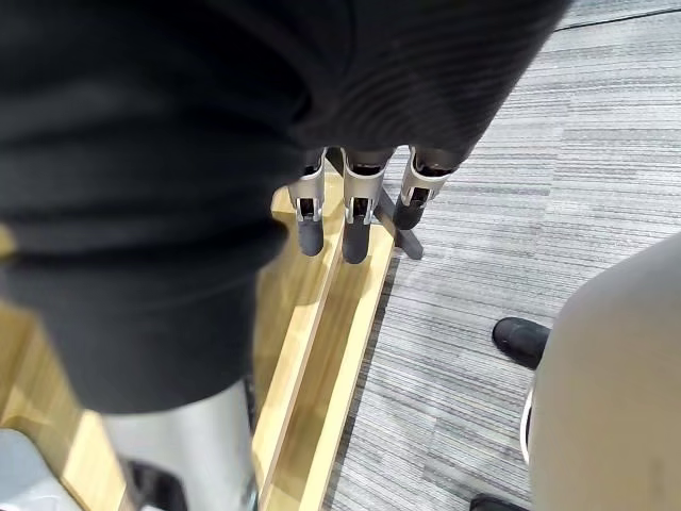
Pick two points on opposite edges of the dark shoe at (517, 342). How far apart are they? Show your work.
Physical span ≈ 6.3 cm
Endpoints: (512, 359), (525, 319)
Apparent span = √((525 - 512)² + (359 - 319)²) = 42 px
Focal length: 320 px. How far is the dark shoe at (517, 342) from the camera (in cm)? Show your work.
Distance = focal length · physical span / apparent span = 320 · 6.3 / 42 = 48.0 cm
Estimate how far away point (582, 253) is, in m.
0.48
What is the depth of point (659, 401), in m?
0.11
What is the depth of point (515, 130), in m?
0.56
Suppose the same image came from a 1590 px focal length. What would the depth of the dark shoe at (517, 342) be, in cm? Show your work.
Distance = focal length · physical span / apparent span = 1590 · 6.3 / 42 = 238.5 cm
